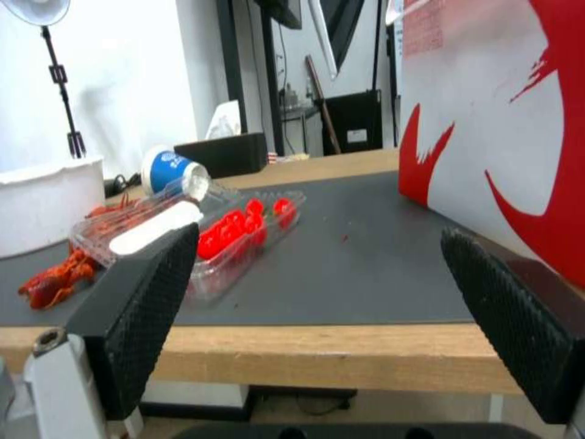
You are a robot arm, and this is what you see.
Along the viewing direction, how far away is the spot at column 389, row 99? No need to be exact. Spell it out. Two hundred fifty-one centimetres
Along the viewing direction, how far away is the bag located at column 506, row 122? No need to be exact. Spell it out. Twenty-three centimetres
Along the viewing direction, how far away is the spot at column 459, row 56? No need to be exact. Spell it out. Twenty-seven centimetres
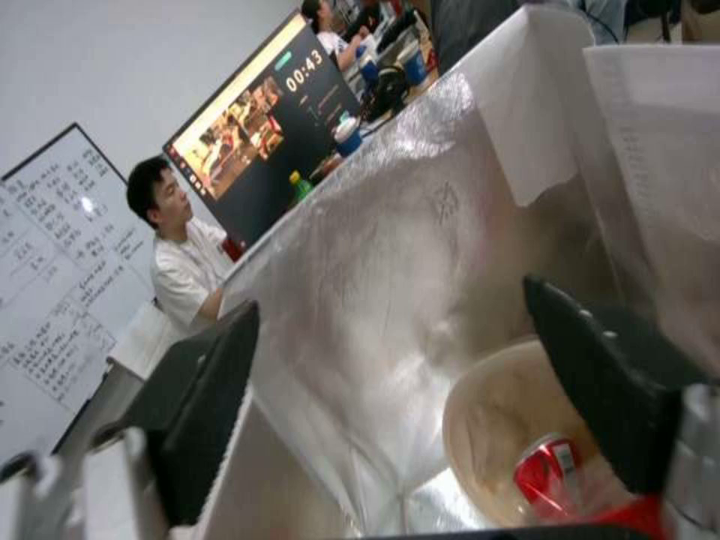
Along the viewing direction, how far away is the spot at column 140, row 113? No need to be exact. Spell it out. Two hundred fifty centimetres
Along the viewing direction, how far away is the spot at column 64, row 66? No need to be exact. Spell it out. Two hundred nineteen centimetres
Along the viewing direction, how far away is the spot at column 36, row 79? No need to be exact. Spell it out. Two hundred seven centimetres
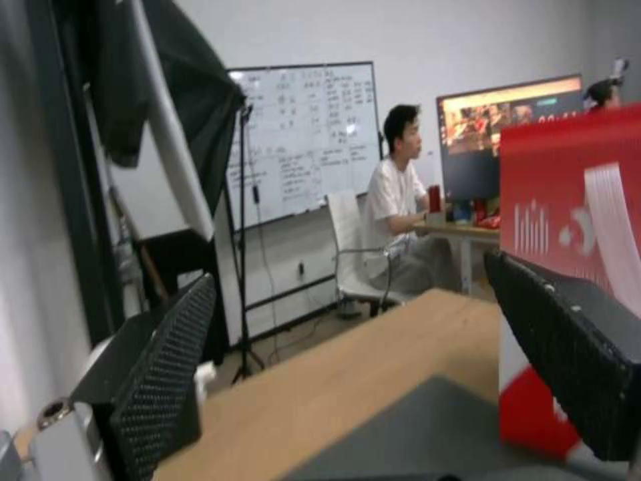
Along the viewing direction, how far away is the spot at column 591, row 199? No need to be exact. Spell it out. Thirty-four centimetres
Along the viewing direction, how far away is the takeout bag located at column 568, row 200? No need to be exact. Spell it out. Thirty-six centimetres
Along the viewing direction, how far away is the spot at column 260, row 54? No need to be exact. Spell it out. Two hundred forty-four centimetres
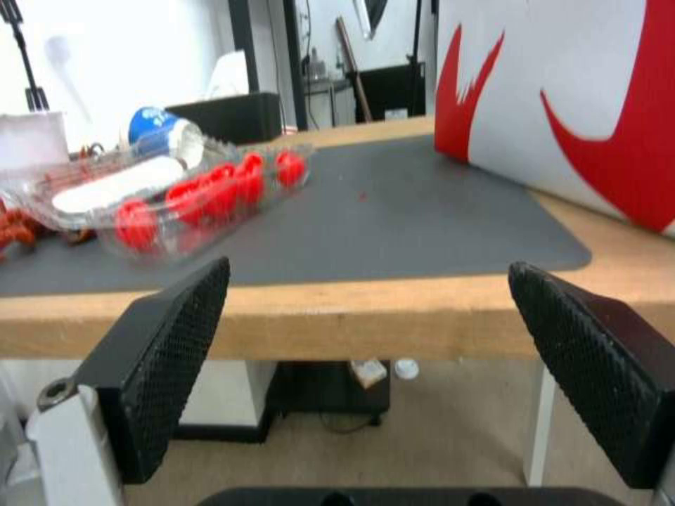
Along the viewing direction, how far away is the bag located at column 563, row 99? No need to be exact. Spell it out. Twenty-one centimetres
Along the viewing direction, how far away is the spot at column 77, row 404? No need to be exact. Spell it out. Six centimetres
Along the viewing direction, how far away is the spot at column 434, row 243? No need to be exact. Spell it out. Twenty centimetres
